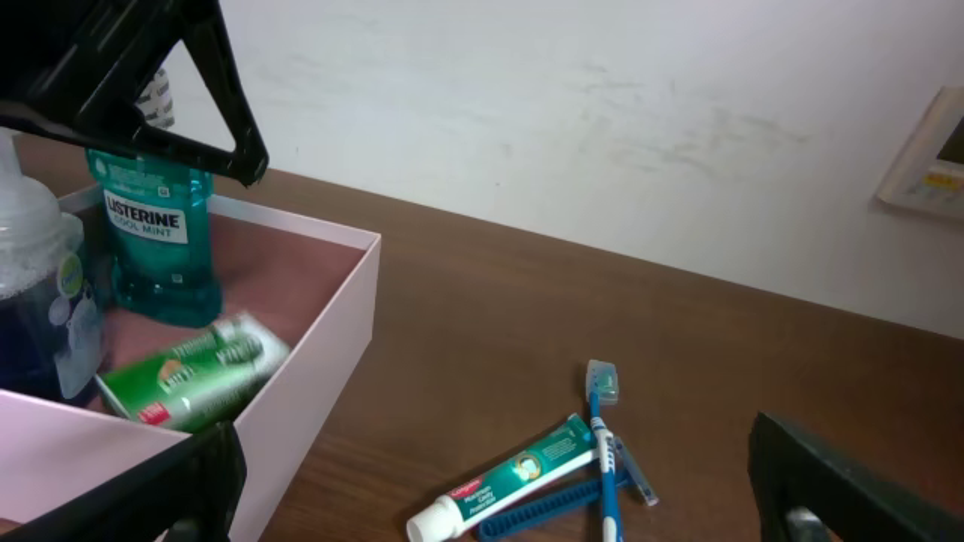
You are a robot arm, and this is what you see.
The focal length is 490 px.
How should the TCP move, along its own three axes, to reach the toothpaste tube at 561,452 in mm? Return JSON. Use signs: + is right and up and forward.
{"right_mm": 51, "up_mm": -159, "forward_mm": 159}

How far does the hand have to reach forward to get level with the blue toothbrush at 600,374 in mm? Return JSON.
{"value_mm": 240}

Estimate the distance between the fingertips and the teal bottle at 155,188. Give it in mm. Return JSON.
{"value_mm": 296}

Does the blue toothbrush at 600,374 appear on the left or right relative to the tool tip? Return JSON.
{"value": "right"}

